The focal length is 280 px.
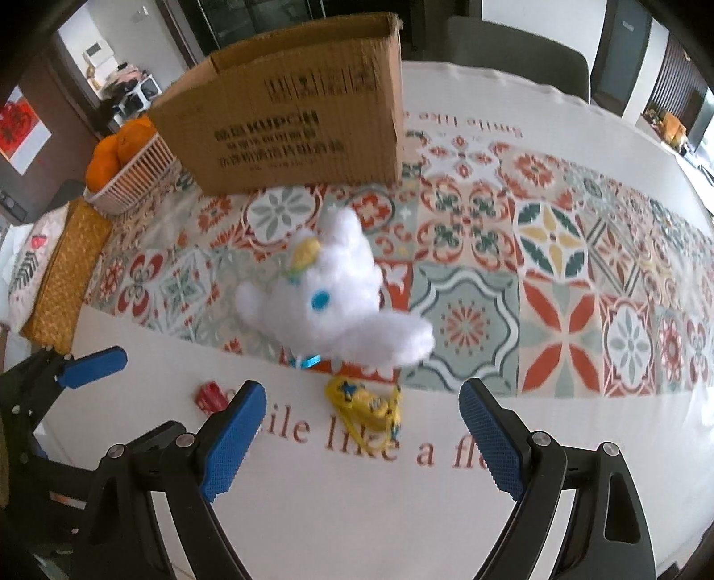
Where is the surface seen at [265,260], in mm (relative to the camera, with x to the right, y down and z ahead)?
(-90, -44, 246)

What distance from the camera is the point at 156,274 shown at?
266mm

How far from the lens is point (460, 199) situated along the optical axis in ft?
0.80

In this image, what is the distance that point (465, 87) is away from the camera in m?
0.33

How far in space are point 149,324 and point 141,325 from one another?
0.02 m

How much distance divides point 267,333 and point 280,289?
2.03 inches

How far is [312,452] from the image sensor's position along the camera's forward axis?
0.599 ft

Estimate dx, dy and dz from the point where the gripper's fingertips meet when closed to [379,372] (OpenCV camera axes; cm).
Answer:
(1.3, 1.1, 6.9)

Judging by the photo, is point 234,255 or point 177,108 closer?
point 177,108

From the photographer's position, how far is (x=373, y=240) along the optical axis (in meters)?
0.24

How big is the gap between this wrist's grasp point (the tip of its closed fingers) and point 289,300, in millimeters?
68

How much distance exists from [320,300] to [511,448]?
0.12 meters

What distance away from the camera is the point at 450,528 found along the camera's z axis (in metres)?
0.15

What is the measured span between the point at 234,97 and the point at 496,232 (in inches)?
10.17

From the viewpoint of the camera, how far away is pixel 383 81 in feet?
0.48

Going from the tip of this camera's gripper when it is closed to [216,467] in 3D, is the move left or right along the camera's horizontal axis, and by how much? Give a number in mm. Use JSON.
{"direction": "left", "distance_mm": 47}

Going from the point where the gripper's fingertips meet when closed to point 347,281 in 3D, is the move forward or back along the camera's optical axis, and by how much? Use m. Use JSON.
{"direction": "forward", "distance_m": 0.030}

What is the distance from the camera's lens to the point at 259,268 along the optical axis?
0.24 m

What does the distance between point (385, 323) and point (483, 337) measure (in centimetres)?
9.6

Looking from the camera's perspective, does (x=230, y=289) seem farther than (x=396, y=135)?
Yes

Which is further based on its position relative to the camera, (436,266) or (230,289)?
(230,289)

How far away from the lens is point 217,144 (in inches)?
8.18

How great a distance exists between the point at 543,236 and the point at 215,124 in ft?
1.07

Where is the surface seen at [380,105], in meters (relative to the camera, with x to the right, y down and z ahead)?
(0.015, -0.152, 0.166)

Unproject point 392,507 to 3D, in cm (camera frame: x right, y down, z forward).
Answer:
(2.3, 14.5, 16.1)
